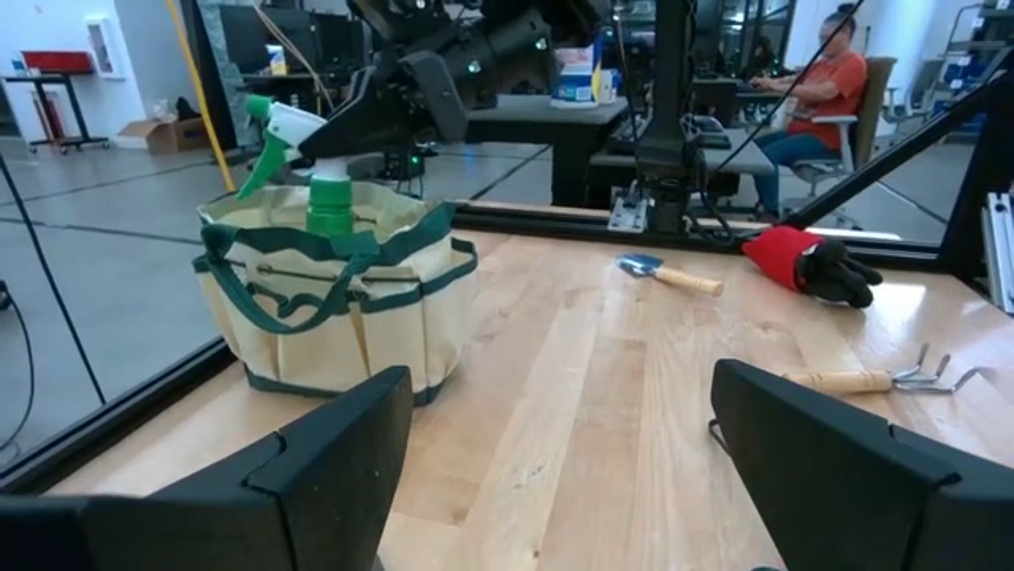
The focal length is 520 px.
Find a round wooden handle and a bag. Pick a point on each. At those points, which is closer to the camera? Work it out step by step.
Round wooden handle: at (872, 381), depth ≈ 40.6 cm
Bag: at (336, 308), depth ≈ 31.7 cm
Depths: 31.7 < 40.6
Closer: bag
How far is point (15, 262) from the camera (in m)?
2.972
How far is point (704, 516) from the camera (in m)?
0.298
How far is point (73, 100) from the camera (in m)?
4.948
